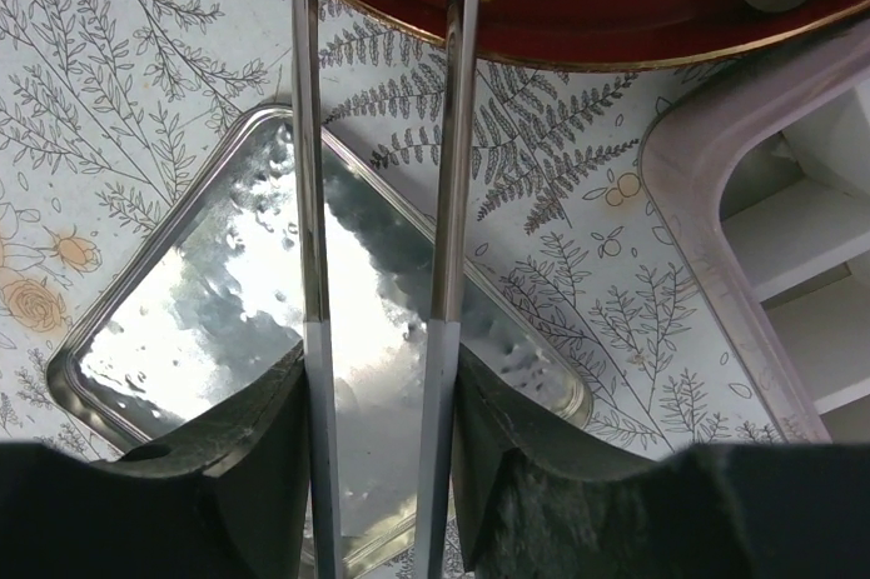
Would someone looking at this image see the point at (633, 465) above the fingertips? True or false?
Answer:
False.
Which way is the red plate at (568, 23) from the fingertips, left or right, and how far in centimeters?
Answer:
Something like 5.9cm right.
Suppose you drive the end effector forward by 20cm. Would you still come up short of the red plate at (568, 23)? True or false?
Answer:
False
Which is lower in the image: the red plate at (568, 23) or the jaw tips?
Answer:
The jaw tips are lower in the image.
